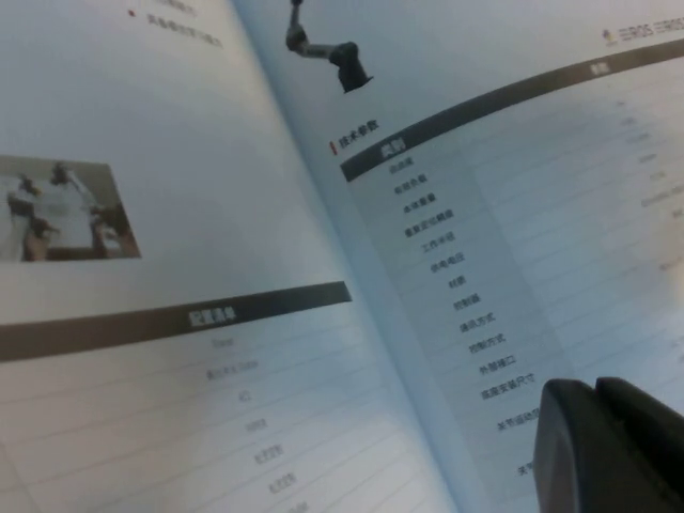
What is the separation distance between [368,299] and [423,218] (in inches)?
1.41

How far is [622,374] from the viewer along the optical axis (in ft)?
0.71

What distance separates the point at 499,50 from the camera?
0.24 metres

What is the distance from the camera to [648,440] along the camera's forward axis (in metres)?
0.09

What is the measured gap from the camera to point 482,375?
221 mm

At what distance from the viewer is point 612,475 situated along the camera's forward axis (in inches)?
3.11

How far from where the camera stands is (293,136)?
25.3cm

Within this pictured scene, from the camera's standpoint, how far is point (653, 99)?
0.771ft

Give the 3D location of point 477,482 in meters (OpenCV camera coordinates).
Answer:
(0.047, 0.073, 0.218)

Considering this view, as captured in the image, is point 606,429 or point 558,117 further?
point 558,117

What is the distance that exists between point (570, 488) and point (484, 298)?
13.5 centimetres

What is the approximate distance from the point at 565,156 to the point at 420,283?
68 millimetres

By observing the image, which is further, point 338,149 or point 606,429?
point 338,149

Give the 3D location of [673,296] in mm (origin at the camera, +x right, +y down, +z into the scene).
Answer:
(114, 11, 221)

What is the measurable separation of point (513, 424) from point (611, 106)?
11.9 cm

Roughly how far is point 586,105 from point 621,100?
1.3 centimetres

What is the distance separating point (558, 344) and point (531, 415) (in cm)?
2.5

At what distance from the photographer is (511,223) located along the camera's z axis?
22.7 cm

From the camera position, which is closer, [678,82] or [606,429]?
[606,429]

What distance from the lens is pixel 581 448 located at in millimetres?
86

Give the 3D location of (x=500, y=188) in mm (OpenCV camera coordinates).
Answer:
(58, -27, 230)
